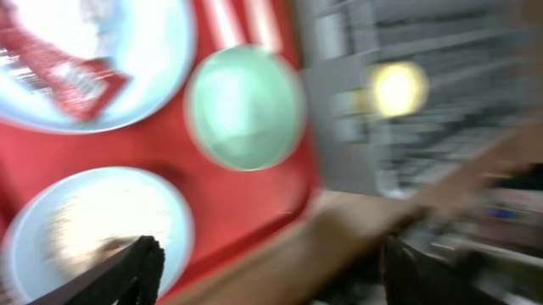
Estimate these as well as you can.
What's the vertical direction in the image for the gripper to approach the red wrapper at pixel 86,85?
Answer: up
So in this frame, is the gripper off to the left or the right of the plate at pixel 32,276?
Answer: right
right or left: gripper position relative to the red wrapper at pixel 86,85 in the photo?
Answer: right
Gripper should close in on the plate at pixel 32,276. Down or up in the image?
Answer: down
